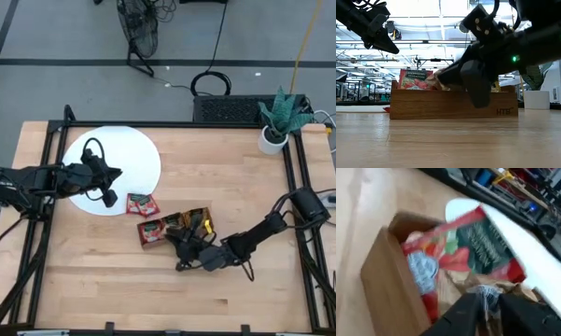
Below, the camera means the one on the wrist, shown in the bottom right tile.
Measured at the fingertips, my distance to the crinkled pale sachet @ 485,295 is 12 millimeters.
